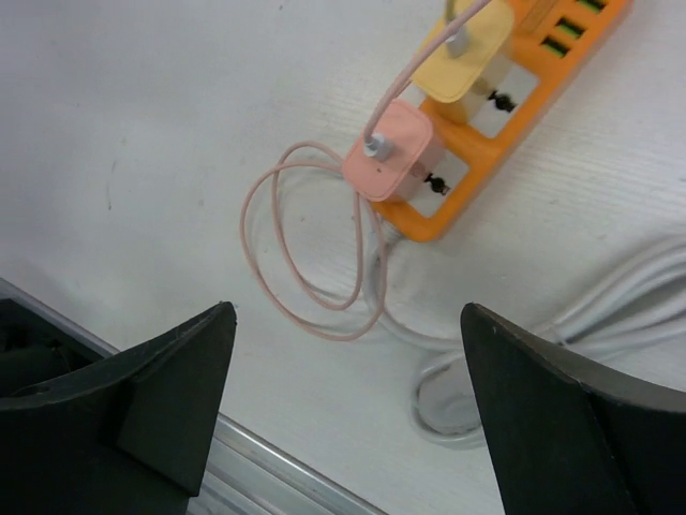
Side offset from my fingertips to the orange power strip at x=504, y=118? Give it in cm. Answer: right 7.6 cm
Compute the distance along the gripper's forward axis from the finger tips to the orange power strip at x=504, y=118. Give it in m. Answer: 0.103 m
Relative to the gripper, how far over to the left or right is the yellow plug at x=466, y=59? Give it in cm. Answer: right 4.7 cm
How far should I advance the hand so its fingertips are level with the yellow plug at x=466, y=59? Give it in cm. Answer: 8.9 cm
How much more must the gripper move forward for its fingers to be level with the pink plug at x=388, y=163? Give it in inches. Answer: 2.7 in
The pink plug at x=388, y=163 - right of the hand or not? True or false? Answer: true
